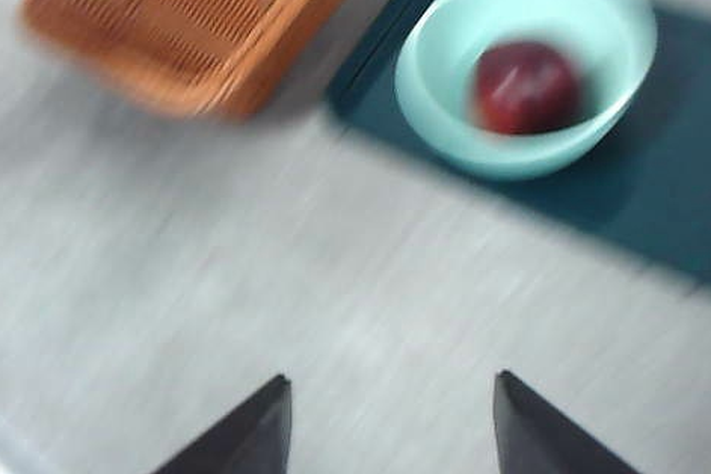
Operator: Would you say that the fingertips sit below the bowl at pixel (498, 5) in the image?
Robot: Yes
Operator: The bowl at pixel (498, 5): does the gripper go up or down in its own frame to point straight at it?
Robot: Up
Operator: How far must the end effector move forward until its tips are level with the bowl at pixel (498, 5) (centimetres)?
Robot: Approximately 30.2 cm
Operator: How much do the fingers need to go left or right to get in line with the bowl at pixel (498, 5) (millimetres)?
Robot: Right: 62 mm
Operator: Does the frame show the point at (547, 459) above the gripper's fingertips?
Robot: No
